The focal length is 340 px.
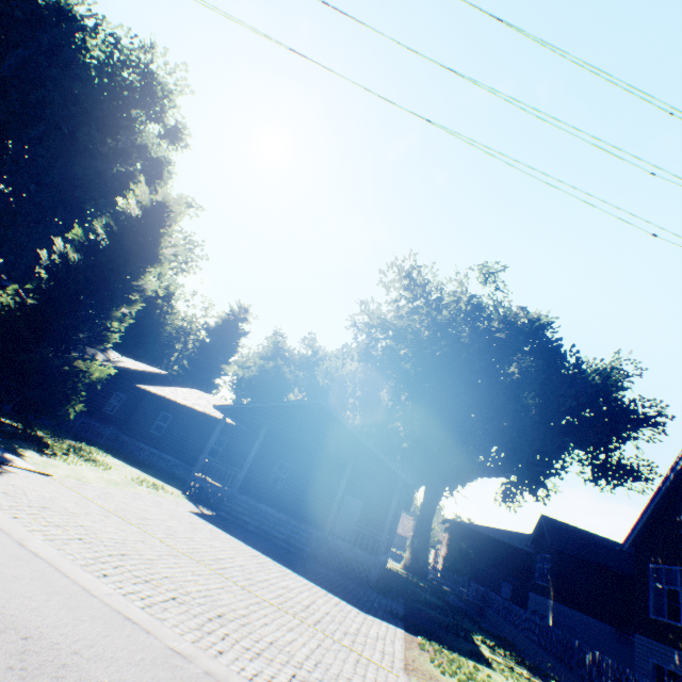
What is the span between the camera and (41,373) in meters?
14.1

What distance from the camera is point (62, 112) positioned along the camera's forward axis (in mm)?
26312

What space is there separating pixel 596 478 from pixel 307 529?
2958cm

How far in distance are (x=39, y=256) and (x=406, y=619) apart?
141ft

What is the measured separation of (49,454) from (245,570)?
915cm

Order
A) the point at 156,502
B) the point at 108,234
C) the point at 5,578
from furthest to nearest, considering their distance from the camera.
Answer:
the point at 108,234 → the point at 156,502 → the point at 5,578

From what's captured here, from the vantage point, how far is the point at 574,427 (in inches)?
1221

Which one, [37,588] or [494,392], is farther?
[494,392]

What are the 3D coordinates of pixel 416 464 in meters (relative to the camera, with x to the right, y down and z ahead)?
(9.02, 14.78, 40.94)

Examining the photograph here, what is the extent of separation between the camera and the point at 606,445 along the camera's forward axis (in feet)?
102

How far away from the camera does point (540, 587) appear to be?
26125 millimetres

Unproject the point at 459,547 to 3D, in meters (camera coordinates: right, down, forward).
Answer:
(14.72, 25.55, 42.25)

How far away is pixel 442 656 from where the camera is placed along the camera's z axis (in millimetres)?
8750

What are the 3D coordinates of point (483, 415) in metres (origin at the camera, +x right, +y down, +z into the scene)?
(13.34, 6.94, 31.97)

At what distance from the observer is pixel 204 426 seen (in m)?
24.3

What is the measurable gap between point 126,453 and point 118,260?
14794mm

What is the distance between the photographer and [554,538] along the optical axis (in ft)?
84.4

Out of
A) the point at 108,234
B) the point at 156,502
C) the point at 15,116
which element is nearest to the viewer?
the point at 156,502

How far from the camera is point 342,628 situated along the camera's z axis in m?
7.55

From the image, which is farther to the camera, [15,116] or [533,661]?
[15,116]

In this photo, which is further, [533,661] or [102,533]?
[533,661]

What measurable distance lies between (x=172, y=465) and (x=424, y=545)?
23.8m

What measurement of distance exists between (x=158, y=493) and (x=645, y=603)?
21.8 metres
